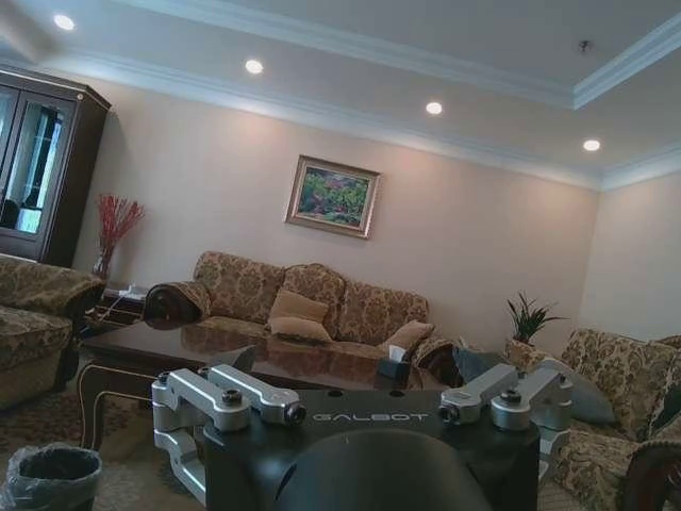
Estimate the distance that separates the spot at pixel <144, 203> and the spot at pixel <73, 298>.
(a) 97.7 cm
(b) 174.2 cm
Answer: b
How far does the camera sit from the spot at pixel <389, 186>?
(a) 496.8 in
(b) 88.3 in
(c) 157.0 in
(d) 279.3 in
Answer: c
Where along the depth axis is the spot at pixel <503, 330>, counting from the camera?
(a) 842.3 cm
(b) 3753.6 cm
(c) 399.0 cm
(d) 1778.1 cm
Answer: c
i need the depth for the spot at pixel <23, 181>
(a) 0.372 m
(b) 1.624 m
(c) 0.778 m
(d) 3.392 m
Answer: d
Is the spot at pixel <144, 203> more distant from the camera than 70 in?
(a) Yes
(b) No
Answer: a
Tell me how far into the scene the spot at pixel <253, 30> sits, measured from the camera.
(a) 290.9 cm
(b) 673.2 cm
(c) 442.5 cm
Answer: a
